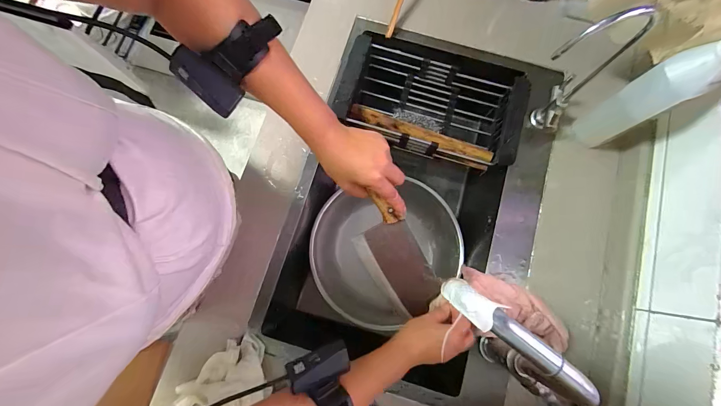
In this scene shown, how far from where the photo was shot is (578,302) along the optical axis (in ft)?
1.92

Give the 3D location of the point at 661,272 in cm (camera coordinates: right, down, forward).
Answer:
(44.6, 10.3, 45.3)

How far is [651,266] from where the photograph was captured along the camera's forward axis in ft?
1.56

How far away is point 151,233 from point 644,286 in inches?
26.70

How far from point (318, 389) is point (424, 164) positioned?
2.050 ft

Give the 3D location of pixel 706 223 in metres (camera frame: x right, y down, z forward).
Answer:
(0.476, 0.028, 0.421)

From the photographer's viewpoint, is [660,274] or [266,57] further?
[660,274]

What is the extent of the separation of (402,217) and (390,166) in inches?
3.55

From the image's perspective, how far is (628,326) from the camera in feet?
1.58

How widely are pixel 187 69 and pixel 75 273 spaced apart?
7.88 inches

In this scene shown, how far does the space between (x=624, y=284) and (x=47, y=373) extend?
0.71 m

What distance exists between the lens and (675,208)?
0.47m

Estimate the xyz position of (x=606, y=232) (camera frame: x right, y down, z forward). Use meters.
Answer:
(0.455, 0.055, 0.567)

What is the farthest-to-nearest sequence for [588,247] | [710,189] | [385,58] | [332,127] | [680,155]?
[385,58]
[588,247]
[680,155]
[710,189]
[332,127]

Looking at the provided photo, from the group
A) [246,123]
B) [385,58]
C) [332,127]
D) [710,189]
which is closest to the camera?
[332,127]

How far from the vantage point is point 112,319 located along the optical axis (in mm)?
228

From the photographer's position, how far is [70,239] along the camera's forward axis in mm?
220

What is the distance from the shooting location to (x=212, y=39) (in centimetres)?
29.1

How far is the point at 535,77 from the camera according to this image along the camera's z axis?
61.7cm

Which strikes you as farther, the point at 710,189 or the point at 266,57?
the point at 710,189

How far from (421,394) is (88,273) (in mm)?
491

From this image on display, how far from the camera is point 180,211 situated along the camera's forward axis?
0.32 meters
